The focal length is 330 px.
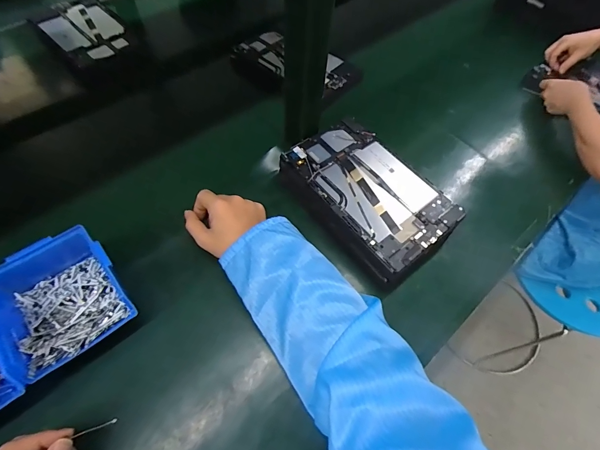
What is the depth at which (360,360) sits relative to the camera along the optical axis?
1.089 feet

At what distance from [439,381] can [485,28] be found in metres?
1.03

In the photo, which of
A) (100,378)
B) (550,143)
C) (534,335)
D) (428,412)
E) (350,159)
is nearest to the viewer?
(428,412)

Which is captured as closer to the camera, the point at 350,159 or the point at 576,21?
the point at 350,159

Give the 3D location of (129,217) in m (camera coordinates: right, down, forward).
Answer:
(-0.310, -0.013, 0.596)

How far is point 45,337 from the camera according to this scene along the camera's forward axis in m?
0.39

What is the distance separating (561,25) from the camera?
2.542 feet

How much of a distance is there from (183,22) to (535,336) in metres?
1.40

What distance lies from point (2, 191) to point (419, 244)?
30.11 inches

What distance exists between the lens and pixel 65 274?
448 mm

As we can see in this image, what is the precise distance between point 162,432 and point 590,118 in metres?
0.79

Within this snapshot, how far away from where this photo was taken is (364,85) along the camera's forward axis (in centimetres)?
67.4

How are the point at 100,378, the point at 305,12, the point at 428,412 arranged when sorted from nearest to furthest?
the point at 428,412 < the point at 305,12 < the point at 100,378

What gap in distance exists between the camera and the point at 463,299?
449 millimetres

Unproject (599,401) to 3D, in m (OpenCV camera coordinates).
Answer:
(0.840, 0.495, 0.919)

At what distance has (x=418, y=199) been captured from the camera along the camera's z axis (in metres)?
0.47

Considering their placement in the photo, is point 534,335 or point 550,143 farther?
point 534,335

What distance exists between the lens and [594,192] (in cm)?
65.1

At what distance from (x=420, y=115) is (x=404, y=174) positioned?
0.38 m

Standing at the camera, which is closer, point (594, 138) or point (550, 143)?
point (594, 138)

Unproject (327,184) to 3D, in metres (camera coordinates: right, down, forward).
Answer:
(0.040, -0.058, 0.470)

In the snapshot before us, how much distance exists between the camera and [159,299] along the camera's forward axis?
1.428 feet

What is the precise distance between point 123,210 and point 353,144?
41.6cm
